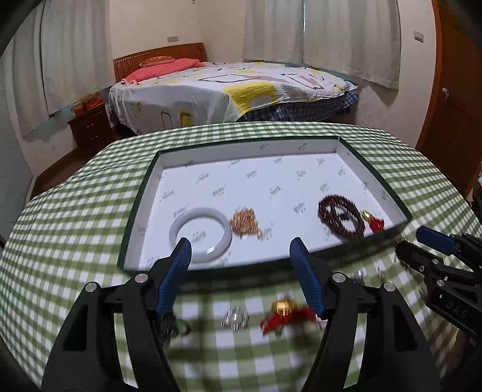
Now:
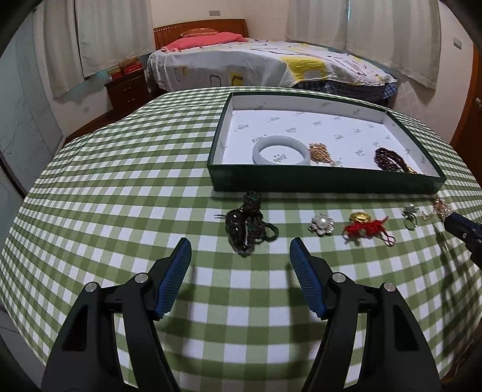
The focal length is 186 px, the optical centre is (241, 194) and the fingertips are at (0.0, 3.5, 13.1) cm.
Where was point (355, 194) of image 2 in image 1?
[283, 272]
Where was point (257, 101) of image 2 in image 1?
[185, 156]
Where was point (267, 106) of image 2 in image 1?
[198, 160]
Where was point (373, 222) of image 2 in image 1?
[299, 311]
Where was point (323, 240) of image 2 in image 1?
[237, 335]
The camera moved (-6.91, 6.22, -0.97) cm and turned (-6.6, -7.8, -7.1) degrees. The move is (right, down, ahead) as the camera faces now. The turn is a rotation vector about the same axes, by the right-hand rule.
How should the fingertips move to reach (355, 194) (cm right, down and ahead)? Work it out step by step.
In image 1: (283, 272)
Lens distortion: too large to triangulate
Depth ≈ 17.6 cm
Right of the camera ≈ 12.5 cm
Down from the camera ≈ 0.0 cm
Offset = (right, down, depth) - fingertips = (12.5, 0.0, 17.6) - (0.0, 3.5, 13.1) = (12.5, -3.5, 4.5) cm
Between the fingers? no
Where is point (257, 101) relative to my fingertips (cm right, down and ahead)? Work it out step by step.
In image 1: (185, 156)
Lens distortion: too large to triangulate
Depth ≈ 30.4 cm
Right of the camera ≈ 2.8 cm
Down from the camera ≈ -16.8 cm
Offset = (right, down, depth) - fingertips = (2.8, -16.8, 30.4) - (0.0, 3.5, 13.1) = (2.8, -20.3, 17.3) cm
Between the fingers? no
